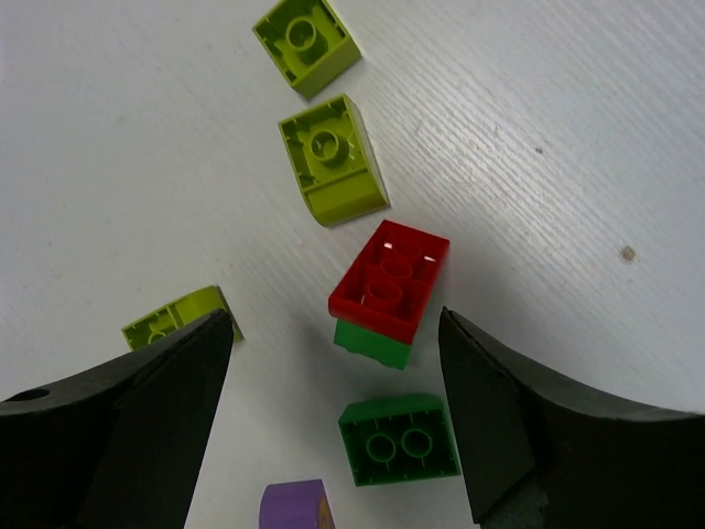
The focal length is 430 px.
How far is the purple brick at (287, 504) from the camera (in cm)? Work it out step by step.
True size ≈ 3.4 cm
Opposite edges: (261, 504), (327, 504)
Apparent size = 327 - 261 = 66 px
Distance from the camera = focal length × true size / apparent size = 430 × 3.4 / 66 = 22.2 cm
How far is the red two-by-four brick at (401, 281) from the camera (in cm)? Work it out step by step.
True size ≈ 3.1 cm
Opposite edges: (353, 263), (430, 293)
Apparent size = √((430 - 353)² + (293 - 263)²) = 83 px
Distance from the camera = focal length × true size / apparent size = 430 × 3.1 / 83 = 16.1 cm
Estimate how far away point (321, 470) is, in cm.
22.1
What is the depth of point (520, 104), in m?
0.179
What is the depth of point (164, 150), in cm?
22.4
